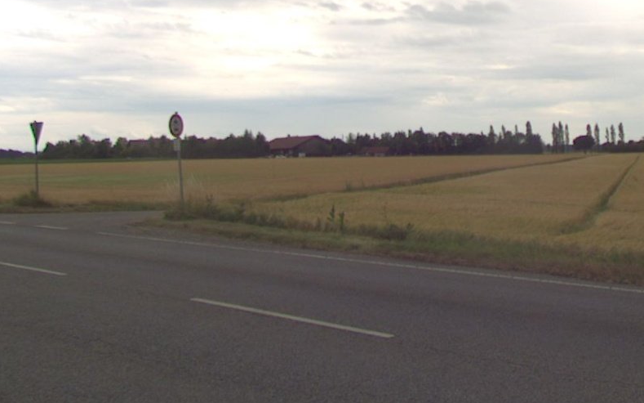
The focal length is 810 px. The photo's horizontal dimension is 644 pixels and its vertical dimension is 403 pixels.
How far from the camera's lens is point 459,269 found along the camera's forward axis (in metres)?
11.8

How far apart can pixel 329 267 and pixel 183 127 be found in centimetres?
1027

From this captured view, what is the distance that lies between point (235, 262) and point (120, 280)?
2338 mm

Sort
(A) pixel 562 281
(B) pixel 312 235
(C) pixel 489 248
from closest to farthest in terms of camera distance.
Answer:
(A) pixel 562 281, (C) pixel 489 248, (B) pixel 312 235

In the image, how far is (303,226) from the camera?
20.7 meters

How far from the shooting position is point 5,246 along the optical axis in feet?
52.7

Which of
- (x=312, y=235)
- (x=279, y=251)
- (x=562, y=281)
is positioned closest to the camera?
(x=562, y=281)

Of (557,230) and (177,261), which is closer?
(177,261)

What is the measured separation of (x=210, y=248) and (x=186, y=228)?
14.5ft

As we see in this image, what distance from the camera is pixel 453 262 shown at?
12.5m

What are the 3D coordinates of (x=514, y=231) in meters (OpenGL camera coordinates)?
(4.37, -0.66, -18.16)

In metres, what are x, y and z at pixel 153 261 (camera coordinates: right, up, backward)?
(-2.60, -0.89, -13.14)

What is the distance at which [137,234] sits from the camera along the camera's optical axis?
18923 mm

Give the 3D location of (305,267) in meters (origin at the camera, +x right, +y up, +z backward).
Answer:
(-0.21, -0.93, -12.07)

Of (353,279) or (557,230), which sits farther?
(557,230)

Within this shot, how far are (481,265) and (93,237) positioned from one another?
934 cm

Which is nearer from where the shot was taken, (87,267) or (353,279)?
(353,279)

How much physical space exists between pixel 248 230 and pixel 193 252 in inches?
157

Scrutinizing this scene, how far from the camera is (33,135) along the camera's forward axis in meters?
27.8

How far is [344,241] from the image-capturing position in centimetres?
1563

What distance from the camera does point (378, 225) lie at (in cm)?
1904

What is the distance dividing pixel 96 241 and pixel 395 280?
335 inches

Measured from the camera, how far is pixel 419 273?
11.0m
